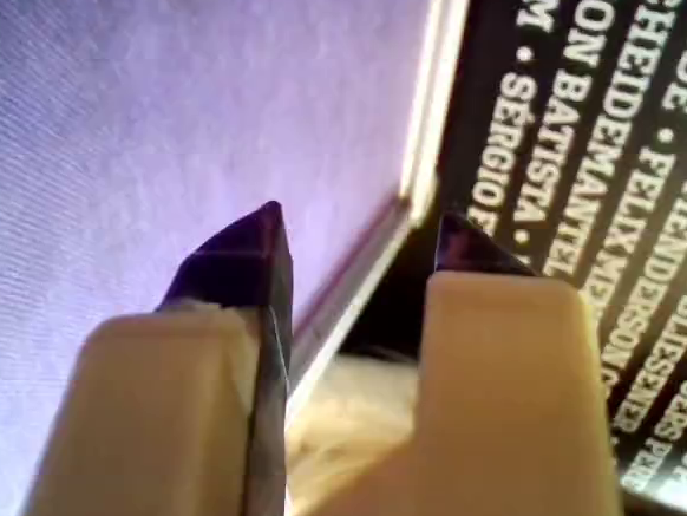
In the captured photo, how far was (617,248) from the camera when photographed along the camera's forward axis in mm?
561

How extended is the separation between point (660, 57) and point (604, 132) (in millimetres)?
71

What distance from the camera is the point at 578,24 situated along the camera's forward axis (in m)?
0.482

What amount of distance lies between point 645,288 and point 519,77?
23.4 cm

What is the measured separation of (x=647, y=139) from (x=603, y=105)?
0.153 feet

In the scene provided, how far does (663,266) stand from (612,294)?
2.23 inches

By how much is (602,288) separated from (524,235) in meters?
0.093

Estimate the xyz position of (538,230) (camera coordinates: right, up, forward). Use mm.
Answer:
(190, 26, 586)

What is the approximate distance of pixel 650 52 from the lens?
471 mm

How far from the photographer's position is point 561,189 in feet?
1.825

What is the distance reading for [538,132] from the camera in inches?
21.19

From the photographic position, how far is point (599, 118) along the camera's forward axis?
1.677 feet

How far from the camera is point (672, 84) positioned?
47.5cm

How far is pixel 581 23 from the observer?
18.94 inches

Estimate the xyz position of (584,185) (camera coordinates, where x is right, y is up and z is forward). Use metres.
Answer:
(0.218, 0.065, 0.545)

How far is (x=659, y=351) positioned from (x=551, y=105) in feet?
0.900

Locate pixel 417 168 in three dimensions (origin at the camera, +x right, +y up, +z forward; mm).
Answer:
(65, 79, 537)

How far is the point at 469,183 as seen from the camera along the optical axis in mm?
592
